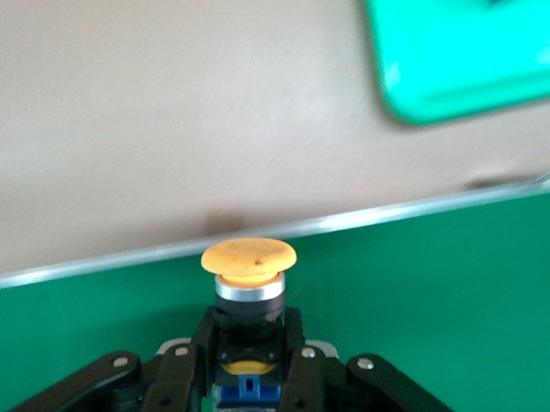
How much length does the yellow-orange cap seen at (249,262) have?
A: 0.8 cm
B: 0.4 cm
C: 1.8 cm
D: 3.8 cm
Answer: D
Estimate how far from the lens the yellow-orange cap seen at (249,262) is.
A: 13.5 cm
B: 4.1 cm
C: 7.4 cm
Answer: A
